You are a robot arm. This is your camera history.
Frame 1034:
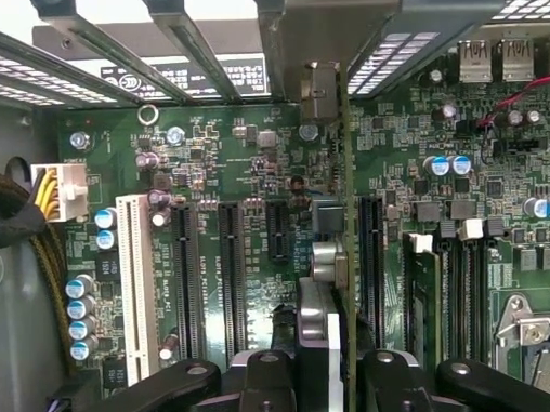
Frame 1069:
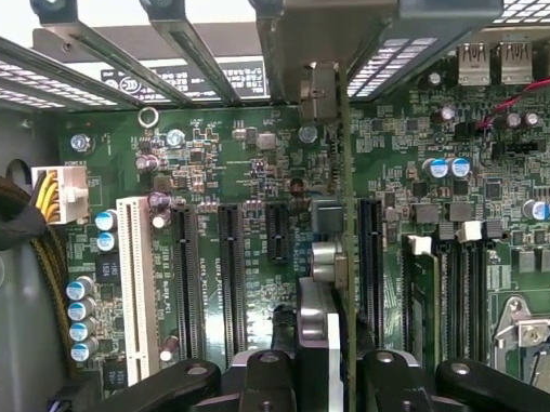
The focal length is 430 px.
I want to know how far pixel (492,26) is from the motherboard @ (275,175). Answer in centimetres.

About 10.3 cm, straight-line.

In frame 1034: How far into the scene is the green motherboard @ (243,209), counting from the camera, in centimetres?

Its depth is about 19.0 cm.

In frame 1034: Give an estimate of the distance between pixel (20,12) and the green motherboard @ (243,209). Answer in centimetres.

Estimated: 11.9 cm.

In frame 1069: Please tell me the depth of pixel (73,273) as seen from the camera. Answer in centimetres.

19.4 cm, roughly.

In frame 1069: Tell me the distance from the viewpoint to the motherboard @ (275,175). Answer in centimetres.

That's 18.9 cm.

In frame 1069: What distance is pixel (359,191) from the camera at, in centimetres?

About 18.9 cm.

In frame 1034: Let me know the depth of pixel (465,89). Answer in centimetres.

It's roughly 18.2 cm from the lens.

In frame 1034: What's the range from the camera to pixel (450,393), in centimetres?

I'd estimate 9.5 cm.

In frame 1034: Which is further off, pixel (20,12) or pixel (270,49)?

Pixel (270,49) lies farther out.

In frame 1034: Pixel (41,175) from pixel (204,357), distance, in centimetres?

Roughly 10.2 cm in a straight line.

